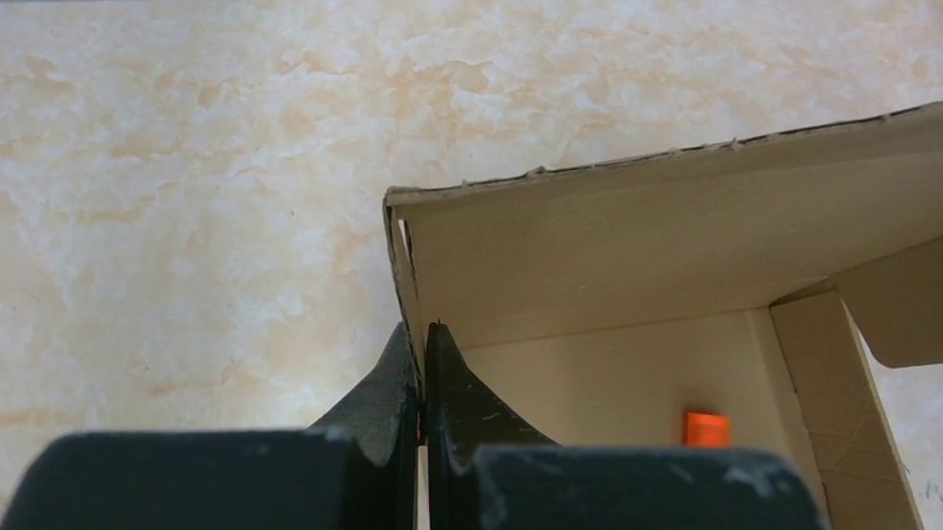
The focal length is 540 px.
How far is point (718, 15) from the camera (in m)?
0.44
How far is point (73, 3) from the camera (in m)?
0.43
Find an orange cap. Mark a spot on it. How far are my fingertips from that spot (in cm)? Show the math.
Where the fingertips would meet: pixel (425, 338), depth ≈ 14.9 cm
Orange cap: pixel (705, 424), depth ≈ 33.8 cm
Forward = object depth - fingertip depth = 33.8 - 14.9 = 18.9 cm
Right of the fingertips ≈ 17.7 cm
Down from the fingertips ≈ 7.9 cm
Distance = √(forward² + right² + down²) = √(18.9² + 17.7² + 7.9²) = 27.1 cm
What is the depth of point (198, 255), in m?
0.38
